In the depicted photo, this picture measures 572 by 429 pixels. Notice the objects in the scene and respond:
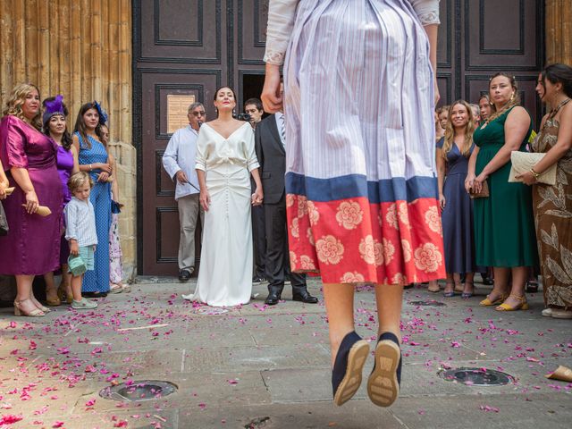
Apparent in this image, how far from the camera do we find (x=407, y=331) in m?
4.32

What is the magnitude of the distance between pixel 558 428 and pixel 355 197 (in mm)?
1114

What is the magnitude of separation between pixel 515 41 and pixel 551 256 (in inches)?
176

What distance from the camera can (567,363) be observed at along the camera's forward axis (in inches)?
135

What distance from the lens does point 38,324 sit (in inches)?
188

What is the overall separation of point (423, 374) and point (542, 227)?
250 centimetres

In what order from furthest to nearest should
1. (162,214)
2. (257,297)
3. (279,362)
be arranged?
(162,214) > (257,297) > (279,362)

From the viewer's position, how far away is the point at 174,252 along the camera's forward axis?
7.92m

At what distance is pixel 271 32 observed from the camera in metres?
2.37

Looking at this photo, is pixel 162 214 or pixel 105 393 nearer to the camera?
pixel 105 393

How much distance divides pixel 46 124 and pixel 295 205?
14.5 ft

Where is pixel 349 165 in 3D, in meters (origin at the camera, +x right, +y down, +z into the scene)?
(0.21, -0.16, 2.13)

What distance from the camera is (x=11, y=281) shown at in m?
5.81

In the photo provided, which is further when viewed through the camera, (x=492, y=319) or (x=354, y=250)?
(x=492, y=319)

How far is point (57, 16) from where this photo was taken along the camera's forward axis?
7.18 m

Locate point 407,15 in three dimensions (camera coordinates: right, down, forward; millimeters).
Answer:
(419, -688, 2254)

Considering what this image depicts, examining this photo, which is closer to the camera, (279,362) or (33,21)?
(279,362)

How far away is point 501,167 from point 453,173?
3.57ft

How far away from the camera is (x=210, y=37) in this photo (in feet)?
26.5

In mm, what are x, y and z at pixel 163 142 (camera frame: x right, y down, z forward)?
(-1501, -879, 7961)

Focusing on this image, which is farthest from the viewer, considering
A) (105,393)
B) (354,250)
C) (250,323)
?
(250,323)

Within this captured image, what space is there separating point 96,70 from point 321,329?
14.6 ft

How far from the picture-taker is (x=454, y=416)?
2.43m
